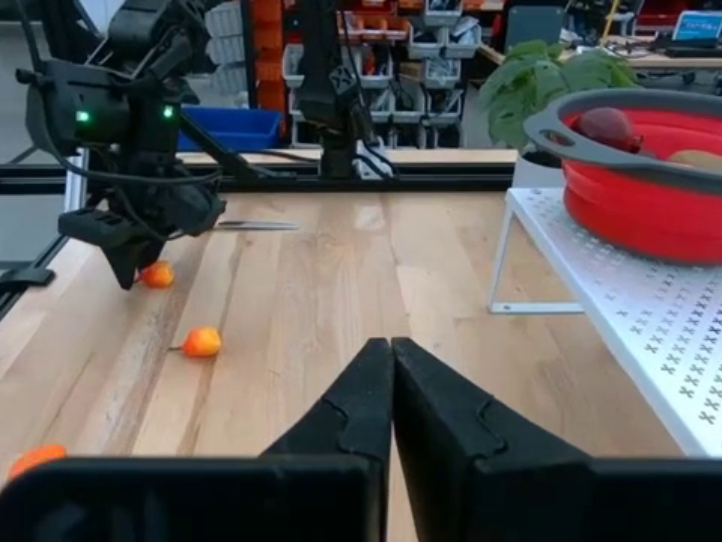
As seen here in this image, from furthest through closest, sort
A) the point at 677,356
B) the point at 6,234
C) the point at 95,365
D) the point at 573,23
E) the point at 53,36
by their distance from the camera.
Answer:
the point at 573,23
the point at 6,234
the point at 53,36
the point at 95,365
the point at 677,356

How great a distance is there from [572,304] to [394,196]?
316mm

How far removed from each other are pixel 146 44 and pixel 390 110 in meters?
1.970

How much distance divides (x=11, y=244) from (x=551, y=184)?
2.267 metres

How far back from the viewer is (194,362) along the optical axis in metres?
0.440

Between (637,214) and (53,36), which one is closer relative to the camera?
(637,214)

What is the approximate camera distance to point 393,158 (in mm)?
845

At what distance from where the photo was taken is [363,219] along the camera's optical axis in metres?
0.685

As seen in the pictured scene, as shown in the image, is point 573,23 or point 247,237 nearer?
point 247,237

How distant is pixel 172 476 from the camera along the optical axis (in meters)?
0.033

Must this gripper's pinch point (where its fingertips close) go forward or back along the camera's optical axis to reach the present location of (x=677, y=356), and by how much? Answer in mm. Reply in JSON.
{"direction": "forward", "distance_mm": 164}

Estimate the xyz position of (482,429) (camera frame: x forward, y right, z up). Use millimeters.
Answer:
(65, 16, -21)

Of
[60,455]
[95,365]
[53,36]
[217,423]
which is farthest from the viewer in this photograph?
[53,36]

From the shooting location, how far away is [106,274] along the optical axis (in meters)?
0.549

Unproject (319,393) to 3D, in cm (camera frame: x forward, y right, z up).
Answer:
(41.7, -3.6, -10.6)

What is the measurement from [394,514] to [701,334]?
221mm

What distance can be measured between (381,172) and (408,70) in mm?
1711

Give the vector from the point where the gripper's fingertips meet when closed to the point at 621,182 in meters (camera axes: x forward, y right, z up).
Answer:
(0.212, 0.163, 0.076)

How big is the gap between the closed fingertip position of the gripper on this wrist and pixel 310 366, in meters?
0.344

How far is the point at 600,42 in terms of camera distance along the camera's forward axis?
2.436 m

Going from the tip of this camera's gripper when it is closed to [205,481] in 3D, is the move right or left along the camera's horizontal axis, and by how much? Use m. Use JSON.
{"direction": "left", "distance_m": 0.016}

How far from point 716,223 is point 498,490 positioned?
33.6 centimetres

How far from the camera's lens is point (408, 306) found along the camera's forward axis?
523 millimetres

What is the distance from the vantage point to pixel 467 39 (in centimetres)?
214.2

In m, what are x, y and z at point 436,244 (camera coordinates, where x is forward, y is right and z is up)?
(0.633, 0.097, 0.034)

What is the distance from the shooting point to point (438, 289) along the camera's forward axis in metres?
0.551

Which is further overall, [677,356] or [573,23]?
[573,23]
